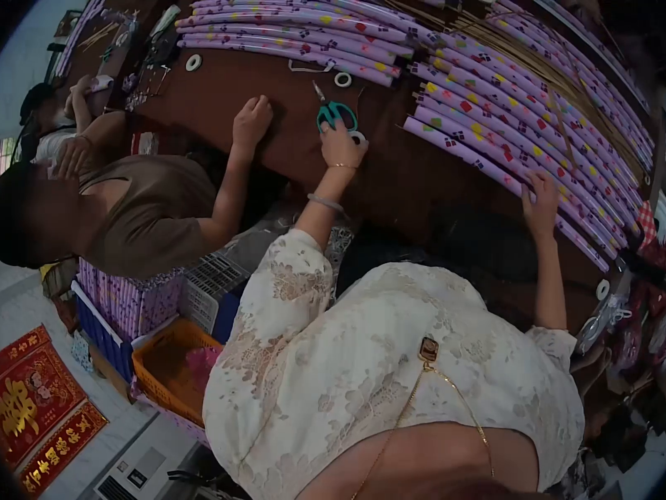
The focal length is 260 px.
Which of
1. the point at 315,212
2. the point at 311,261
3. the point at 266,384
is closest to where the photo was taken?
the point at 266,384

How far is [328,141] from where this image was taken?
46.4 centimetres

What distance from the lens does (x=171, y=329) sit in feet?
3.901

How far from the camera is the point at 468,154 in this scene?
450 millimetres

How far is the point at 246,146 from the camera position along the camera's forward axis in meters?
0.524

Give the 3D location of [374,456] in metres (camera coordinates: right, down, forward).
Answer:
(0.027, 0.135, 0.126)

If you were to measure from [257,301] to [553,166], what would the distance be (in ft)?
2.063

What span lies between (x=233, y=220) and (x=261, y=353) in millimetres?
483

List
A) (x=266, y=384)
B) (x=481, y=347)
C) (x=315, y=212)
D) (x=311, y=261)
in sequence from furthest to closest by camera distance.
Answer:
(x=315, y=212) → (x=311, y=261) → (x=481, y=347) → (x=266, y=384)

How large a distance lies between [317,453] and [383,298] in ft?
0.531

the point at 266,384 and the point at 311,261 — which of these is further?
the point at 311,261

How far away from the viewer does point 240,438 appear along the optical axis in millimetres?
134

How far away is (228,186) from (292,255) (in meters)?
0.304

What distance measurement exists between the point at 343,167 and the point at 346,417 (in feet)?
1.280

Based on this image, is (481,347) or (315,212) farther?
(315,212)

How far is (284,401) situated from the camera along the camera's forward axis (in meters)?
0.159

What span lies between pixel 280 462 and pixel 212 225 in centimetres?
53.9

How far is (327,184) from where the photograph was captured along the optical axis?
42.7 cm

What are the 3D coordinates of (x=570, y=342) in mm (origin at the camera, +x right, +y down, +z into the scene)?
(408, 157, 270)

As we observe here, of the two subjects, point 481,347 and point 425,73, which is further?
point 425,73

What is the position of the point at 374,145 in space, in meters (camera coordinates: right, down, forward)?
(0.089, -0.224, 0.509)

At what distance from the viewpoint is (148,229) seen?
1.395 feet

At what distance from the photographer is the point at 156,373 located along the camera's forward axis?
108.8 cm
